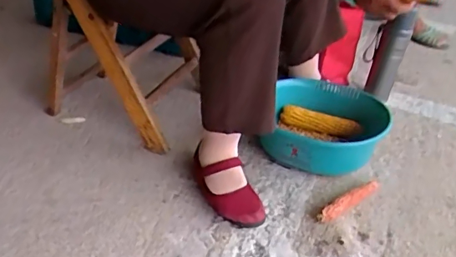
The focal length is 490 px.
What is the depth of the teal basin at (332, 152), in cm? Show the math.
Endpoints: (275, 95), (391, 127)
Actual size ≈ 28.6 cm
Size in pixels = sqrt((391 - 275)^2 + (127 - 95)^2) = 120 px
Distance from the camera = focal length * actual size / size in pixels = 490 * 28.6 / 120 = 116.8 cm
